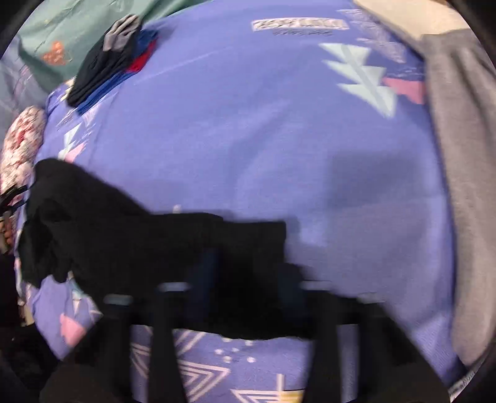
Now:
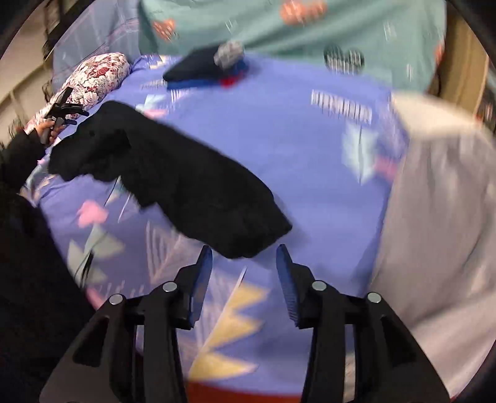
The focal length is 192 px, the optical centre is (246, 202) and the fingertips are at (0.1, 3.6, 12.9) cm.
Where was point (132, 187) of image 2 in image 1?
[84, 284]
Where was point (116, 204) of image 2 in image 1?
[82, 311]
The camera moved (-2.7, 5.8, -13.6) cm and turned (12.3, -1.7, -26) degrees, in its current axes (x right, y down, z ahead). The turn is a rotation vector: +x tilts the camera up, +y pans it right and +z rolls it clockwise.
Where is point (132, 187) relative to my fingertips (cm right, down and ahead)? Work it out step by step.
In image 1: (84, 284)
Lens distortion: too large to triangulate
Estimated depth ≈ 27.1 cm
Right of the camera ≈ -18.5 cm
Down from the camera ≈ -2.5 cm
From the fingertips = (right, down, depth) − fingertips = (-18.5, -2.5, 27.1) − (0.1, 3.6, 12.9) = (-18.6, -6.1, 14.2) cm
Between the fingers? no
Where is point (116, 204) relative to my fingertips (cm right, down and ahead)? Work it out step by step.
In image 1: (82, 311)
Lens distortion: too large to triangulate
Estimated depth ≈ 25.4 cm
Right of the camera ≈ -20.7 cm
Down from the camera ≈ 0.3 cm
From the fingertips = (right, down, depth) − fingertips = (-20.7, 0.3, 25.4) − (0.1, 3.6, 12.9) = (-20.8, -3.3, 12.5) cm
Between the fingers? no
